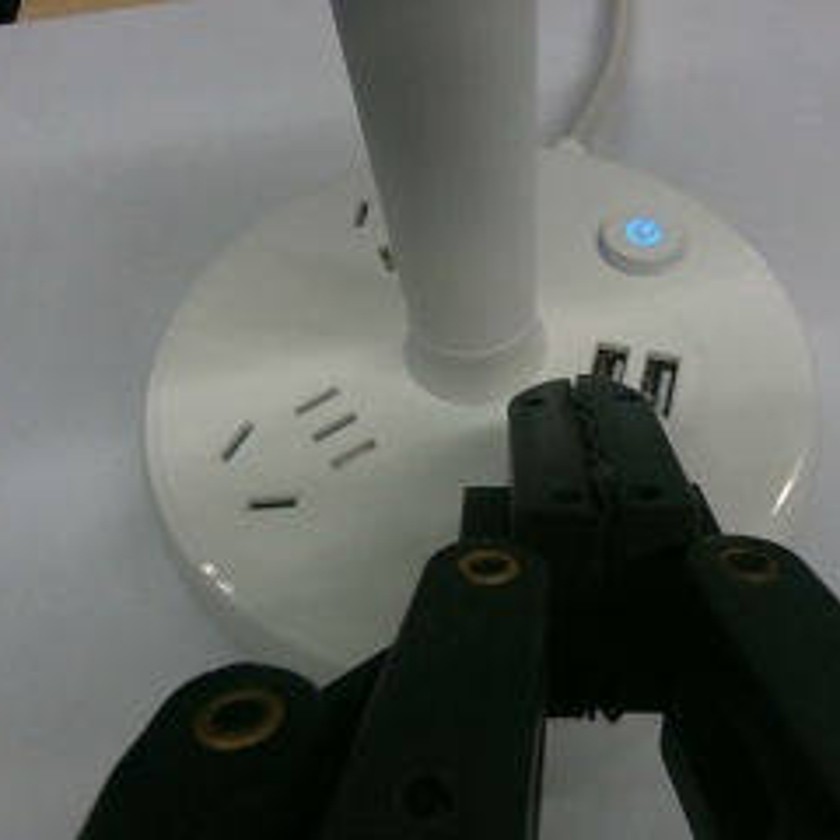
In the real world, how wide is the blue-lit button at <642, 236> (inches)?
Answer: About 0.6 inches.
